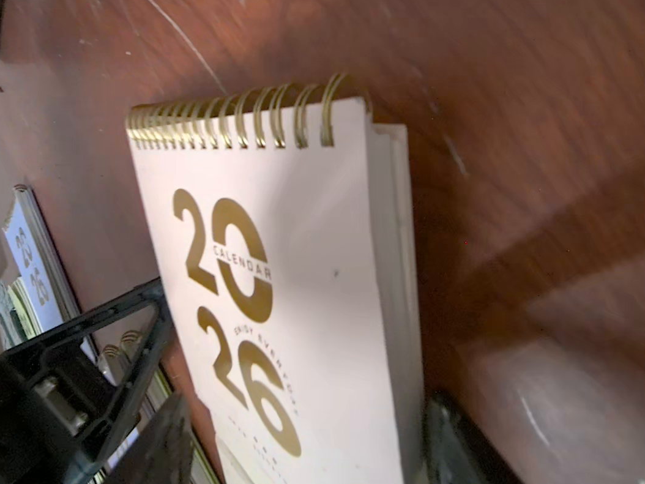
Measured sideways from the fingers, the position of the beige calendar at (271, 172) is 0.01 metres left.
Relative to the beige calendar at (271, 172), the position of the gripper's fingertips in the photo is lower.
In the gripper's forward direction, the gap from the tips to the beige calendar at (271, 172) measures 0.03 metres.
